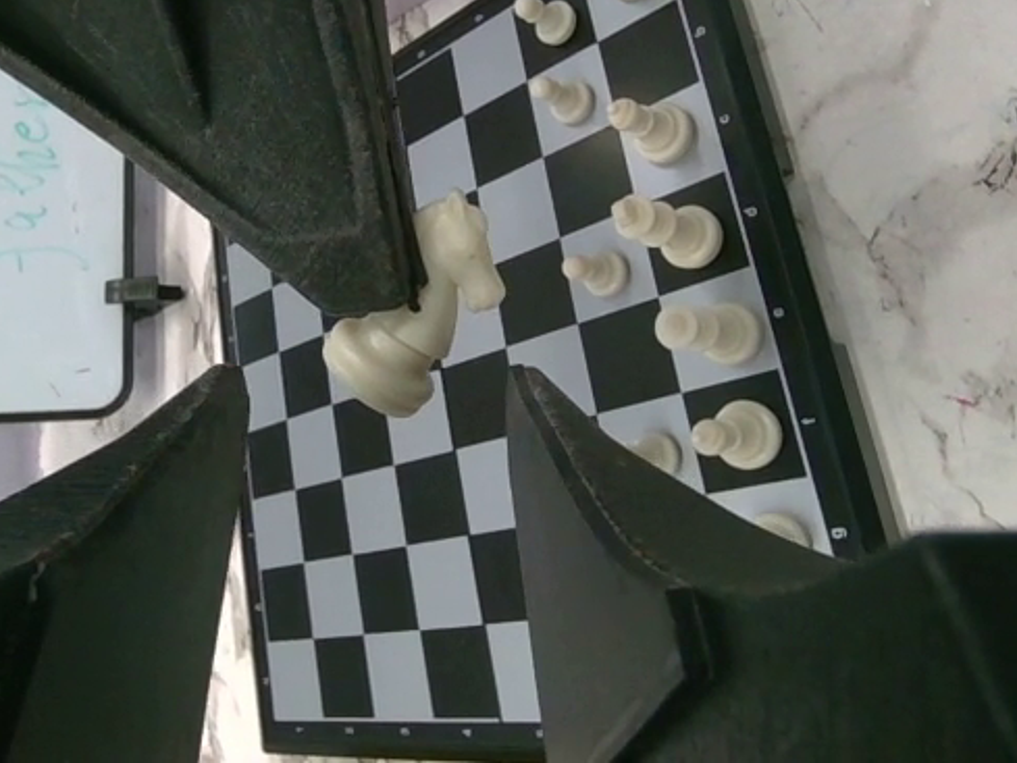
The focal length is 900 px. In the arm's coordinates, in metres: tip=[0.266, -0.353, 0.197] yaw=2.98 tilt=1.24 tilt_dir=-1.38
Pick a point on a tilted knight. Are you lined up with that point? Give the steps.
Tilted knight: at (423, 310)
Spot straight below the gripper: (765, 424)
Gap right in the image ≈ 0.022 m (measured in the arm's xy plane; from this camera angle, the point appears left of the landing spot)
Gap up in the image ≈ 0.009 m
Image right, in the arm's axes = (cos(yaw), sin(yaw)) = (cos(2.98), sin(2.98)) = (-0.987, 0.161)
Image up, in the arm's axes = (-sin(yaw), cos(yaw)) = (-0.161, -0.987)
Move = gap right * image right + gap up * image up = 0.022 * (-0.987, 0.161) + 0.009 * (-0.161, -0.987) = (-0.023, -0.005) m
Goal = tip + move = (0.266, -0.353) + (-0.023, -0.005) = (0.243, -0.358) m
Length of the move = sqrt((-0.023)^2 + (-0.005)^2) = 0.024 m
Lined up (within 0.02 m)? 0.024 >= 0.02, so no
